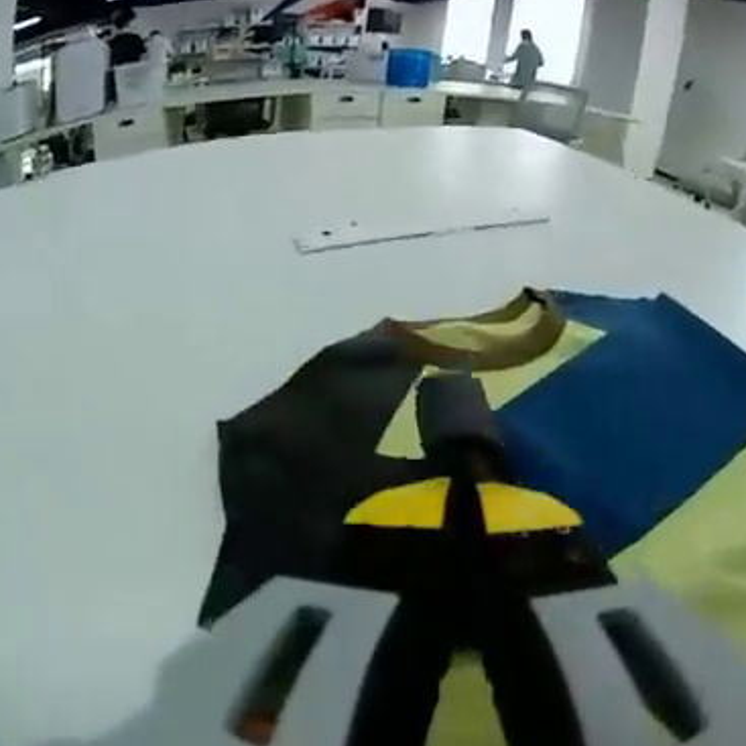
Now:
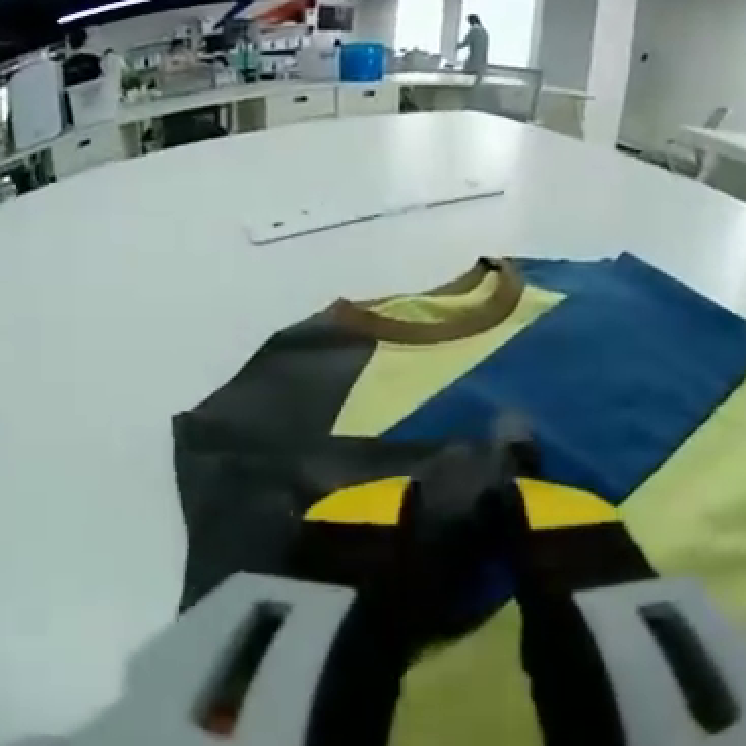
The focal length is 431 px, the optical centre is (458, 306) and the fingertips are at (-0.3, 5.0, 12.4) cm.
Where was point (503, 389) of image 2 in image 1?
[540, 422]
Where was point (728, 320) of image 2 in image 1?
out of view
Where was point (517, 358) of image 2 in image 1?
[555, 393]
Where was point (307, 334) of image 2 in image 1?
[355, 351]
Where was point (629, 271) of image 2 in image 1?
[665, 312]
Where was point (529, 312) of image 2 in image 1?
[569, 347]
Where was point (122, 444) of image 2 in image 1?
[161, 443]
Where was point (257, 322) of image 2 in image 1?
[303, 335]
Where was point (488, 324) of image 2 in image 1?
[530, 356]
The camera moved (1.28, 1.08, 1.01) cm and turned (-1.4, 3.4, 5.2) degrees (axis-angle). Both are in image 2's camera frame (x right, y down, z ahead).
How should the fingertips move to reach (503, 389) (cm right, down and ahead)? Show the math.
Same point in image 1: (540, 422)
Lens distortion: too large to triangulate
Depth by eye: about 21.3 cm
Right of the camera = (x - centre x) * depth / focal length = (503 - 458) * 21.3 / 431 = 2.2 cm
Down from the camera = (y - centre y) * depth / focal length = (389 - 306) * 21.3 / 431 = 4.1 cm
From the fingertips = (right, down, depth) - fingertips = (2.2, 4.1, 21.3) - (-0.3, 5.0, 12.4) = (2.5, -0.9, 8.9) cm
Between the fingers? no
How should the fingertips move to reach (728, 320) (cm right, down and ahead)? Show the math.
Same point in image 1: out of view, so can't triangulate
Depth by eye: about 26.4 cm
Right of the camera: about 19.4 cm
Down from the camera: about 1.0 cm
From the fingertips = (right, down, depth) - fingertips = (19.4, 1.0, 26.4) - (-0.3, 5.0, 12.4) = (19.7, -4.0, 14.0) cm
Between the fingers? no
